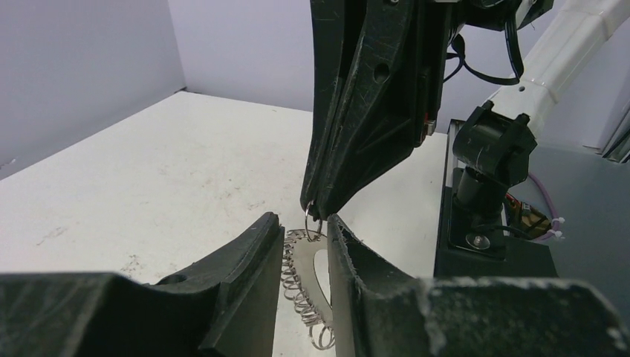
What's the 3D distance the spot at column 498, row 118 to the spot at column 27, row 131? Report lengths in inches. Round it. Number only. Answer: 31
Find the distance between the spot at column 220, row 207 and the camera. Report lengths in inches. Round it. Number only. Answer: 19
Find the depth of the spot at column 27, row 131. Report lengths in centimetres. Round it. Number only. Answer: 60
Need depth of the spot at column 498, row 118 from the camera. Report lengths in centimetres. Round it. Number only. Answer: 39
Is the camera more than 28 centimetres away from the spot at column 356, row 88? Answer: No
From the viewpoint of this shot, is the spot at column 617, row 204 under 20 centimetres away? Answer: No
